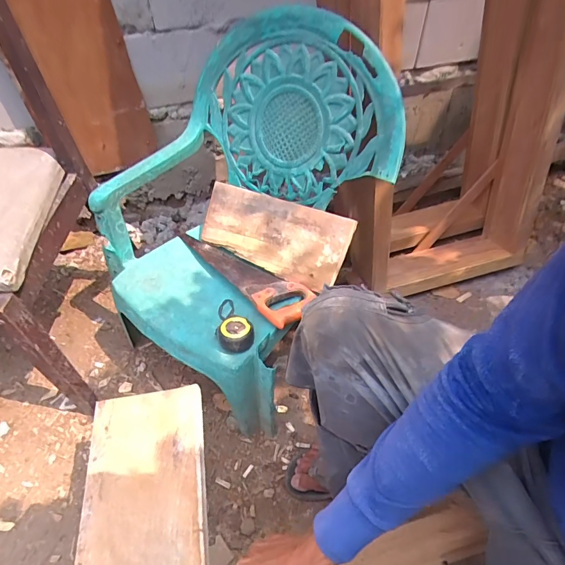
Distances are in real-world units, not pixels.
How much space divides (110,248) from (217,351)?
0.35 metres

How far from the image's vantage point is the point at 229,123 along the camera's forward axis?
0.90 metres

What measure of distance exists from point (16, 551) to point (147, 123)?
3.407 ft

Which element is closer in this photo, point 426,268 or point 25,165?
point 25,165

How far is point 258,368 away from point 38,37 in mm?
906

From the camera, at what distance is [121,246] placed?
885 millimetres

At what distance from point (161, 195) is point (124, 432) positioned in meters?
0.85

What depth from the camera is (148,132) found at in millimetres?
1126

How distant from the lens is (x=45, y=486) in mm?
843

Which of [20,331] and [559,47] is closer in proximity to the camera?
[20,331]

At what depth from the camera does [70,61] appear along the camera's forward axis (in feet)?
3.16

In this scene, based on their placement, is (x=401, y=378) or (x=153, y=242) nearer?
(x=401, y=378)

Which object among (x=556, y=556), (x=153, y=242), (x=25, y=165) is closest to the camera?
(x=556, y=556)

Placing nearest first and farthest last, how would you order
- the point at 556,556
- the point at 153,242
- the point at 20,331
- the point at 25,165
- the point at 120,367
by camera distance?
1. the point at 556,556
2. the point at 20,331
3. the point at 25,165
4. the point at 120,367
5. the point at 153,242

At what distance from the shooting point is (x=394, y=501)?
0.39 m

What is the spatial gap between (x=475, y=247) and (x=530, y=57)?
1.583 ft

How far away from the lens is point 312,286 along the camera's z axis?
85.0 centimetres

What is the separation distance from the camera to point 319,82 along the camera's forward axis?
0.78 metres

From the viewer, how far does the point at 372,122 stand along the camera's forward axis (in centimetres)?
72.9

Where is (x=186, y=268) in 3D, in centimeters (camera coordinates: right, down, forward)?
(-22.3, -3.2, 92.0)

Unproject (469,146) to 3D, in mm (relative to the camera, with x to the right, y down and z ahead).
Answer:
(545, -397, 1153)

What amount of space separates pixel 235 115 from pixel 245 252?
0.999 feet

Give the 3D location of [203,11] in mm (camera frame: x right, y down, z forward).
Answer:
(-213, -731, 1065)
